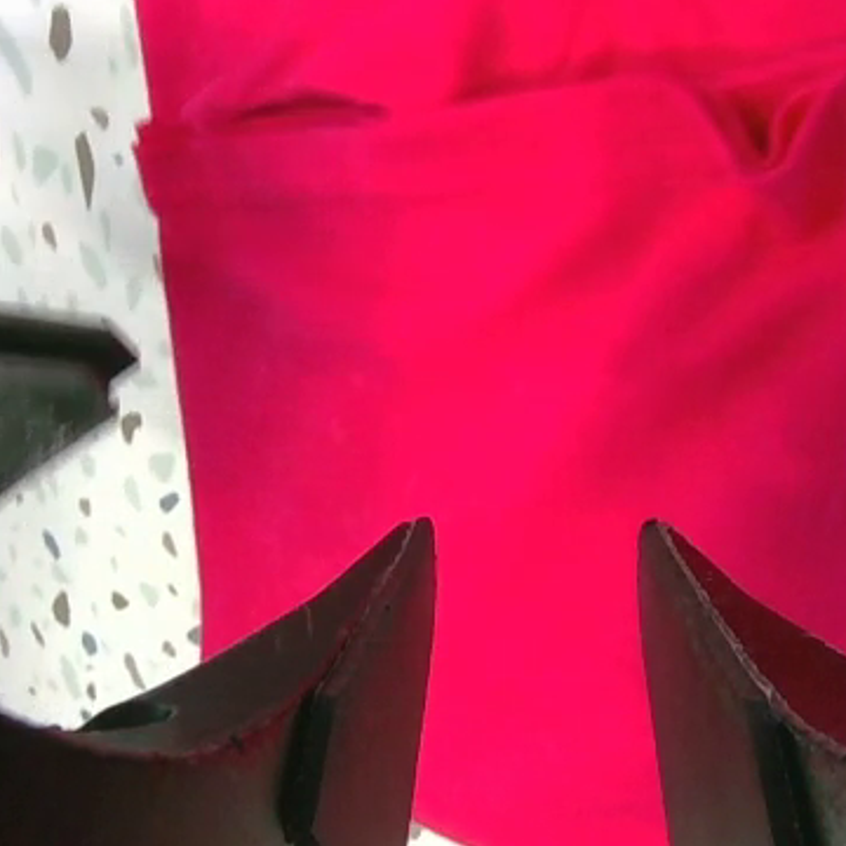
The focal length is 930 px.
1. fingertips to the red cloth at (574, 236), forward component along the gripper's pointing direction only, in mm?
78
